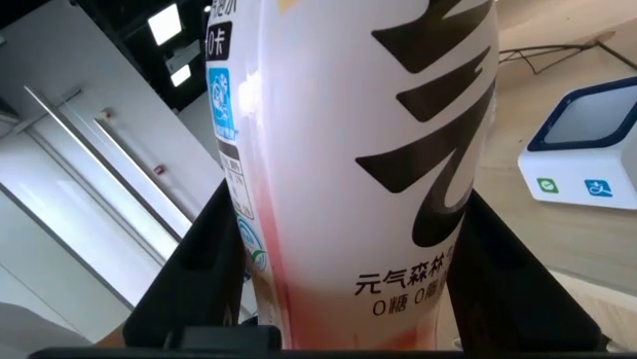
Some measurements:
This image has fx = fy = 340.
Input: checking depth order, the point at column 558, row 32 or the point at column 415, row 273 nearer the camera? Tell me briefly.
Output: It looks like the point at column 415, row 273 is nearer.
Input: Please tell me the depth of the scanner @ column 591, row 159 as seen from the camera. Tell me briefly.
Output: 271 millimeters or so.
Input: The point at column 606, row 96: more than 430 millimeters from the lens or not?
Output: No
Input: Could you tell me how far apart the point at column 285, row 169 and the point at column 415, row 273 really are? Tell me briefly.
Output: Straight line: 40 millimeters.
Input: From this vantage point, how far off is the point at column 451, row 172? Tell me briefly.
Output: The point at column 451, row 172 sits about 70 millimeters away.
Input: If I'm looking through this camera, how far away is the point at column 591, row 37? Tell me briefly.
Output: Looks like 595 millimeters.
Input: Along the viewing direction, how far away is the point at column 285, row 169? Tell me briefly.
Output: The depth is 65 millimeters.
